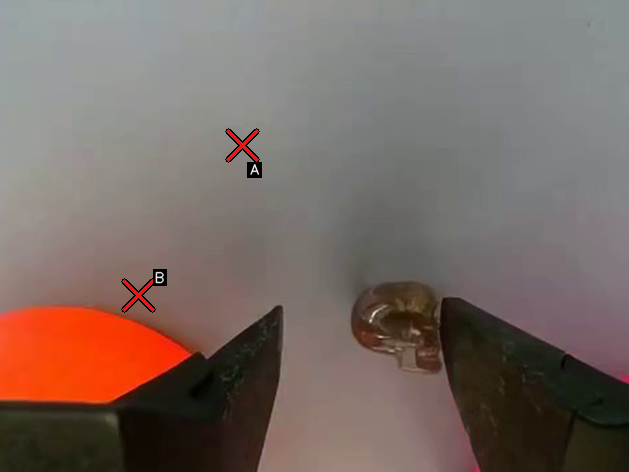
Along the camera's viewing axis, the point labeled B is 12.3cm out.
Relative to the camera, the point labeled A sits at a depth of 10.6cm.
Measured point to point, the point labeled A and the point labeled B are 5.4cm apart.
